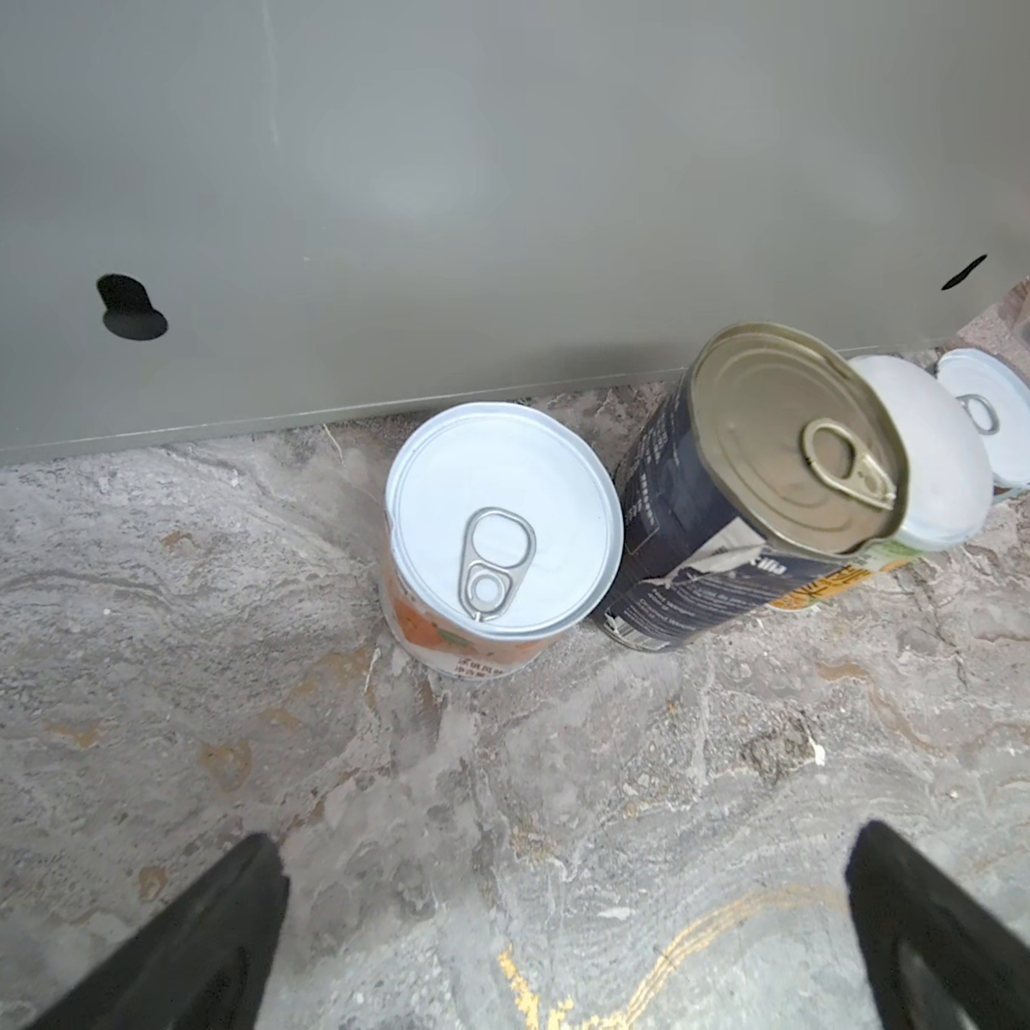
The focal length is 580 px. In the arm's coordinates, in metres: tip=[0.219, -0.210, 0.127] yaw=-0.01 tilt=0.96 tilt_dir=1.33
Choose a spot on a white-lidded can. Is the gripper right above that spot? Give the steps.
White-lidded can: at (504, 509)
Spot straight below the gripper: (451, 851)
Gap right in the image ≈ 0.000 m
Gap up in the image ≈ 0.089 m
Image right, in the arm's axes = (cos(yaw), sin(yaw)) = (cos(-0.01), sin(-0.01)) = (1.000, -0.010)
Image up, in the arm's axes = (-sin(yaw), cos(yaw)) = (0.010, 1.000)
Move = gap right × image right + gap up × image up = 0.000 × (1.000, -0.010) + 0.089 × (0.010, 1.000) = (0.001, 0.089) m
New position = tip + move = (0.219, -0.210) + (0.001, 0.089) = (0.220, -0.121) m
Distance to move = √(0.001² + 0.089²) = 0.089 m
Lined up (within 0.02 m)? 0.089 ≥ 0.02, so no
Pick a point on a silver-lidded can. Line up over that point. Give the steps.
Silver-lidded can: at (761, 477)
Spot straight below the gripper: (451, 851)
Gap right in the image ≈ 0.062 m
Gap up in the image ≈ 0.086 m
Image right, in the arm's axes = (cos(yaw), sin(yaw)) = (cos(-0.01), sin(-0.01)) = (1.000, -0.010)
Image up, in the arm's axes = (-sin(yaw), cos(yaw)) = (0.010, 1.000)
Move = gap right × image right + gap up × image up = 0.062 × (1.000, -0.010) + 0.086 × (0.010, 1.000) = (0.063, 0.085) m
New position = tip + move = (0.219, -0.210) + (0.063, 0.085) = (0.282, -0.125) m
Distance to move = √(0.063² + 0.085²) = 0.106 m
Lined up before the move (within 0.02 m)? 0.106 ≥ 0.02, so no
